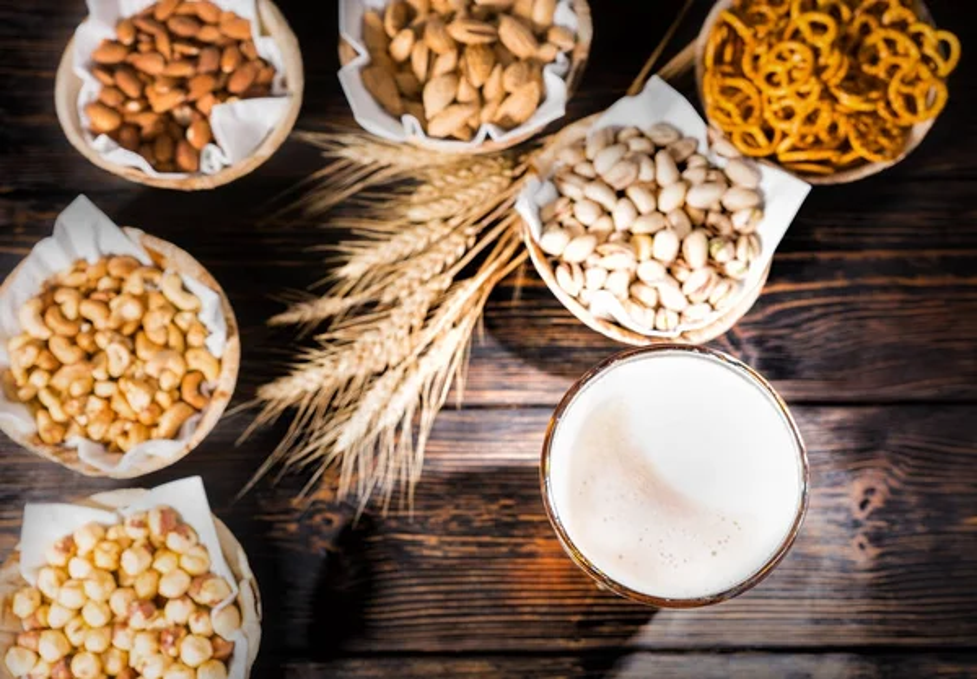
Q: gripper aperture needed for the snack bowl at (601, 302)? (Unit: mm)
A: Roughly 106 mm.
Q: Find the depth of the snack bowl at (601, 302). (Unit: mm)
A: Roughly 623 mm.
Q: Quick one: depth of the wooden bowl at (582, 310)? (Unit: mm)
A: Roughly 628 mm.
Q: Camera-to-white paper liner at (689, 126) range? (Unit: mm)
A: Roughly 639 mm.
Q: What is the direct line distance between the white paper liner at (689, 126) and the snack bowl at (601, 302)? (Unit: mm)
A: Roughly 84 mm.
